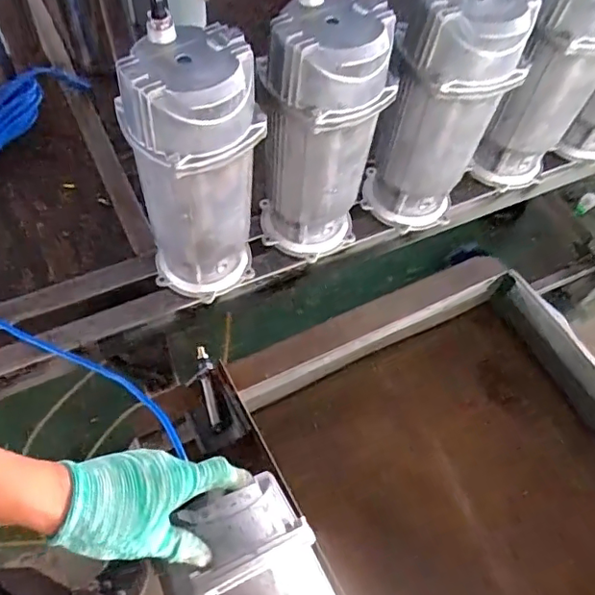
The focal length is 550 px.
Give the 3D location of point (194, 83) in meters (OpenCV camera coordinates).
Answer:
(-0.090, -0.185, 0.478)

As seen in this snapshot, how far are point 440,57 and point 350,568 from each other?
67.4cm

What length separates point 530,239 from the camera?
1717 mm

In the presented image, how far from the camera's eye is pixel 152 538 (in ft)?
1.327

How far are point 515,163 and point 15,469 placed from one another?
2.573 feet

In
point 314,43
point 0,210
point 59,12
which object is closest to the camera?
point 314,43

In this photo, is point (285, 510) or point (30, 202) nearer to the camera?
point (285, 510)

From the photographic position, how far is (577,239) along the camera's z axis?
5.451 feet

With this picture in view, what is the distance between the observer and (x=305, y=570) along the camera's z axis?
1.467 feet

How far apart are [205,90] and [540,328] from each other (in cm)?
56.2

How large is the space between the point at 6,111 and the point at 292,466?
0.679 m

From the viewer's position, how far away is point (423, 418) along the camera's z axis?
0.811 metres

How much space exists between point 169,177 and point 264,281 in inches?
9.75

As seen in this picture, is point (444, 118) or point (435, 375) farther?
point (435, 375)

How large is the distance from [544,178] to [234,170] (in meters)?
0.579

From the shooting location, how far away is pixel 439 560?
30.76 inches

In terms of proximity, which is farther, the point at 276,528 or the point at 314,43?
the point at 314,43

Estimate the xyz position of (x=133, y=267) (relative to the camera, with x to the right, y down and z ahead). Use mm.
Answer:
(-224, -40, 729)

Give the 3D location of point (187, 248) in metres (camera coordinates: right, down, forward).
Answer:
(-0.131, -0.057, 0.642)

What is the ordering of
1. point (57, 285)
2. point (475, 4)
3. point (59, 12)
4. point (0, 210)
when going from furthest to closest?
point (59, 12)
point (0, 210)
point (57, 285)
point (475, 4)

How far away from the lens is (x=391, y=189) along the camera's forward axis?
780mm

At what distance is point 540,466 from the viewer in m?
0.775

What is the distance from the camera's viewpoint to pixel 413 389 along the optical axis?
32.10 inches
